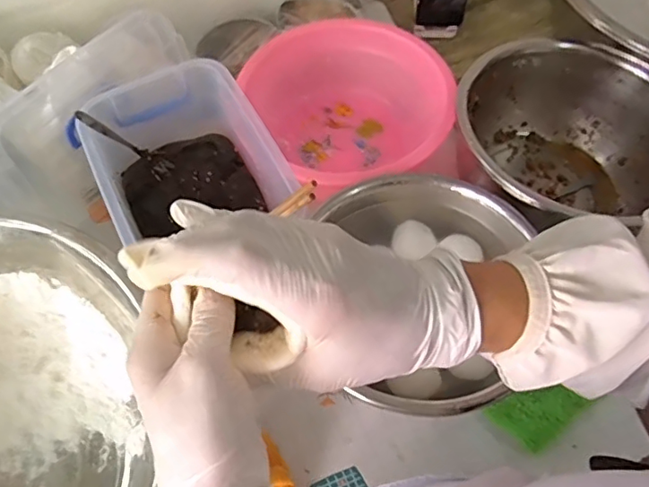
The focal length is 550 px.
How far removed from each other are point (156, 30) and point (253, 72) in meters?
0.14

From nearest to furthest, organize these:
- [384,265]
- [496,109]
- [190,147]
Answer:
[384,265] → [190,147] → [496,109]

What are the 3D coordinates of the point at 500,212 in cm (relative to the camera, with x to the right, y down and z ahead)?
(18.6, -3.1, 61.9)

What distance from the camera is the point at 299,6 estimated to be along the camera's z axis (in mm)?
896

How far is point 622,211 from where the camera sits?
0.76m

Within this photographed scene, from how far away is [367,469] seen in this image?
574 millimetres

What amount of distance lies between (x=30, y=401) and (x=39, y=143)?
1.025ft

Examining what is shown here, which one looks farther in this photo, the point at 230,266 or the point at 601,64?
the point at 601,64

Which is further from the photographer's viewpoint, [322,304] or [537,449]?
[537,449]

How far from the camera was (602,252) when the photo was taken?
29.7 cm

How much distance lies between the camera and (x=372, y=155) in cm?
78.7

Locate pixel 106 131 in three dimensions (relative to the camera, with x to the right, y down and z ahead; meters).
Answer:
(-0.259, -0.130, 0.647)

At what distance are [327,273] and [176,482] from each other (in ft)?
0.36

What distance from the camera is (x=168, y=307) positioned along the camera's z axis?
26.6 cm

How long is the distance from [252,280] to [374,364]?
0.07m

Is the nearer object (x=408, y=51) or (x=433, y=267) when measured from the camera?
(x=433, y=267)

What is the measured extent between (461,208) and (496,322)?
380 millimetres

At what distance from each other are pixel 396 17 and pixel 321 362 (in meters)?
0.85

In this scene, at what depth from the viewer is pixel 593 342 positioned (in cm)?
28.3

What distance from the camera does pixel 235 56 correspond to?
0.83 meters

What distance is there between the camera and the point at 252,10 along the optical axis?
0.87 metres

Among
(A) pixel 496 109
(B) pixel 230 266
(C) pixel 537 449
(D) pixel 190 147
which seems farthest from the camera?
(A) pixel 496 109

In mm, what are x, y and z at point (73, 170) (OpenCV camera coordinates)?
(-332, -94, 711)
